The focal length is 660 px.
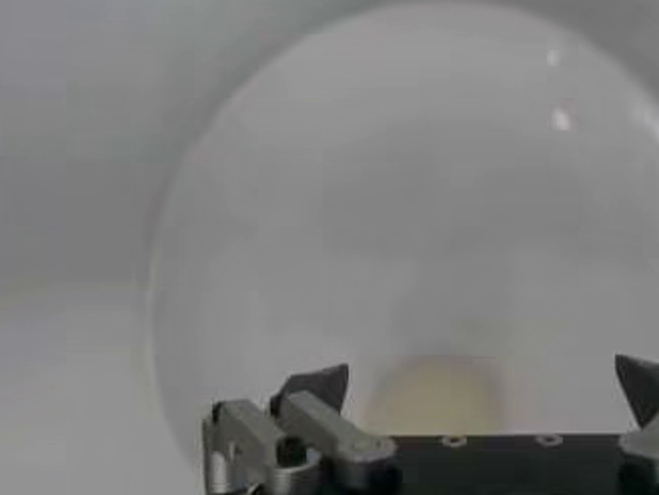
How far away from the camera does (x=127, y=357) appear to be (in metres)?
0.355

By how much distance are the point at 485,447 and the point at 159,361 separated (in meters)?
0.224

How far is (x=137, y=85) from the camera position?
34.6 centimetres

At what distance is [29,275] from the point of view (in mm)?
350

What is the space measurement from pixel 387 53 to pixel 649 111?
0.513 feet

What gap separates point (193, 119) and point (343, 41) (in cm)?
8.6

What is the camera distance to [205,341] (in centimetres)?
35.2

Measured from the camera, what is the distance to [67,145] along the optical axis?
346mm

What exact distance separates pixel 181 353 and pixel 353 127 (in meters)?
0.144

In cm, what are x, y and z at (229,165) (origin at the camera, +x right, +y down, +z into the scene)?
(-4.8, -4.1, 34.3)

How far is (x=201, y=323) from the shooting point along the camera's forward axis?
351 millimetres

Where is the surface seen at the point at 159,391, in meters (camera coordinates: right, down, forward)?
(-0.082, 0.071, 0.351)

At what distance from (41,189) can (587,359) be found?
11.95 inches

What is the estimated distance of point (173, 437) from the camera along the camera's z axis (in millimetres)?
354

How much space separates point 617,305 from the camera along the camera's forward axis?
37.0cm

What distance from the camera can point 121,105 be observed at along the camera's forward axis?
0.346 meters

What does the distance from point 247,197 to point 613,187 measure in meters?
0.206

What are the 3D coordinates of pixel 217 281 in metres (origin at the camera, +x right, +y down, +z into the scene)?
(-0.054, 0.017, 0.350)
